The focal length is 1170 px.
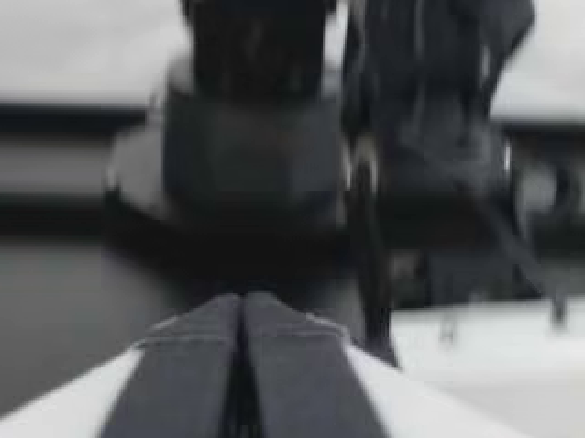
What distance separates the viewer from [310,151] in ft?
2.262

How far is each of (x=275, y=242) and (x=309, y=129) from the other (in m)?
0.069

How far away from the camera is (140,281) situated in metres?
0.658

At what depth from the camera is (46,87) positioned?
88.3 cm

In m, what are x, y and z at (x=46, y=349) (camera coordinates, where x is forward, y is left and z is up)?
(0.591, 0.125, -0.067)

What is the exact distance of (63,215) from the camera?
2.348 feet

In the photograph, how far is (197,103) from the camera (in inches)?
26.57

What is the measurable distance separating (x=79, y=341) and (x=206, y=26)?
188 millimetres

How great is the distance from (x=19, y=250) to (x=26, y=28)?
0.241 metres

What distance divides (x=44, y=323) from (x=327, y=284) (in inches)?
6.23

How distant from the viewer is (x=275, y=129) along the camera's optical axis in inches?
26.57

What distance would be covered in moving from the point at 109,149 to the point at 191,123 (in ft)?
0.450

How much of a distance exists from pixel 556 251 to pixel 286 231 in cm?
16.5

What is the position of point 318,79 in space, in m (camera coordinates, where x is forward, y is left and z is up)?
(0.674, -0.015, 0.080)

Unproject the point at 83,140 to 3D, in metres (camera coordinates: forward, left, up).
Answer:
(0.811, 0.145, 0.055)

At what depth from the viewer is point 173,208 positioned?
27.45 inches

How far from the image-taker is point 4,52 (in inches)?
34.17

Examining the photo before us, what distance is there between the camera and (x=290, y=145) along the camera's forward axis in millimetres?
681
